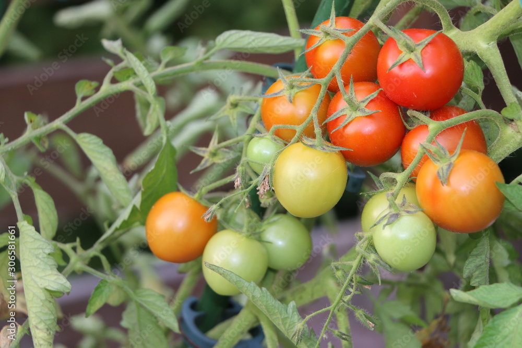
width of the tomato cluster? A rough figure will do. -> 5 inches.
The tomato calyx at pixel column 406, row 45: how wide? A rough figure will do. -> 1 inch.
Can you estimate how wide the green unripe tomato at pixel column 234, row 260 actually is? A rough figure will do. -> 1 inch.
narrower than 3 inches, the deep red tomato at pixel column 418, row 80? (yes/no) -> Yes.
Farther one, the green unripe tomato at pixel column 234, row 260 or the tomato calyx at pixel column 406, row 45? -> The green unripe tomato.
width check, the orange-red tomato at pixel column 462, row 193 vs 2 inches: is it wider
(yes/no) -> No.
